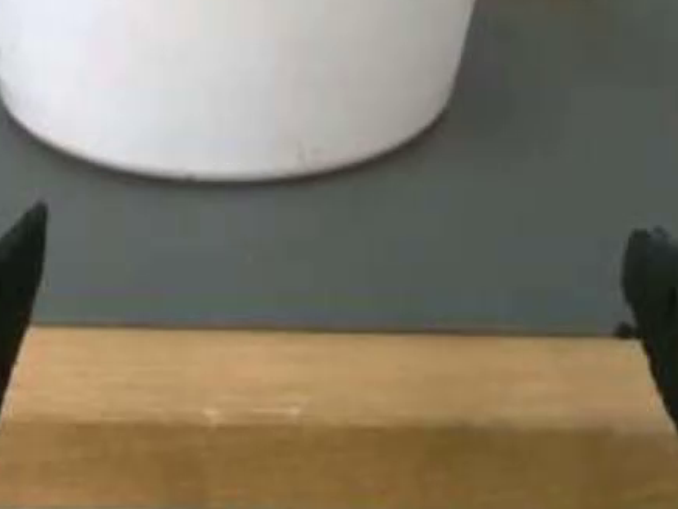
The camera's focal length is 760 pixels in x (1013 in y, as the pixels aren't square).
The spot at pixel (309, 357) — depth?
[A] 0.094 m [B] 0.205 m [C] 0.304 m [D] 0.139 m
B
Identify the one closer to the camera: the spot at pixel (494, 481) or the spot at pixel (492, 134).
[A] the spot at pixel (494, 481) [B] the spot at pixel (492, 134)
A
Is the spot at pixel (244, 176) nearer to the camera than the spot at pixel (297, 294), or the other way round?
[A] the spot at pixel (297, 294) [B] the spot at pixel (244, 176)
A
